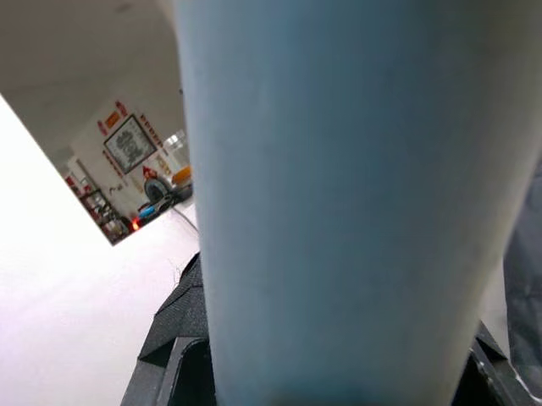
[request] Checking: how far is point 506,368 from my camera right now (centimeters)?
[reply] Point 506,368 sits about 6.4 centimeters away.
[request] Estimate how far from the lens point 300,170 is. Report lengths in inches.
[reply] Point 300,170 sits about 1.7 inches away.
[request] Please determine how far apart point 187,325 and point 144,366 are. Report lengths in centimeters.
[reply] Close to 1.0 centimeters.
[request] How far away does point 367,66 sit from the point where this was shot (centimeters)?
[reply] I'd say 4.0 centimeters.
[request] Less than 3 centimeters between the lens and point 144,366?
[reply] Nope
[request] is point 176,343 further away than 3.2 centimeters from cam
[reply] Yep
